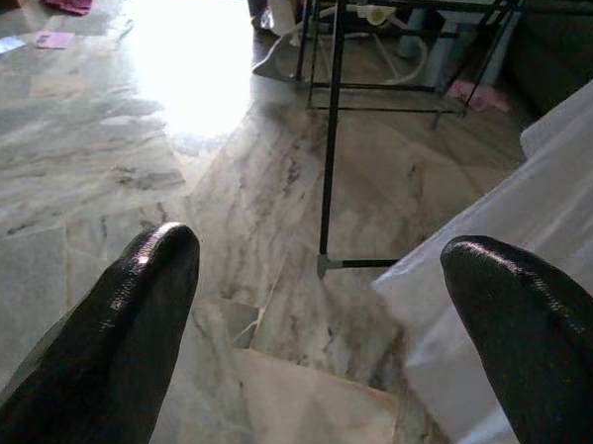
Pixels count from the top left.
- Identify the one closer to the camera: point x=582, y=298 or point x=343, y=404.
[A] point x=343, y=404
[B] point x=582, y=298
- [B]
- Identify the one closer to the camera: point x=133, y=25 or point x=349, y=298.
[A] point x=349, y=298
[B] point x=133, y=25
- [A]
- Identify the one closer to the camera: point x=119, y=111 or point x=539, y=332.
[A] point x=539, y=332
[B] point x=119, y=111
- [A]
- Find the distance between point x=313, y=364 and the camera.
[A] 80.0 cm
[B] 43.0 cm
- [A]
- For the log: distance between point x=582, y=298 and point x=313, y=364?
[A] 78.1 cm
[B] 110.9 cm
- [A]
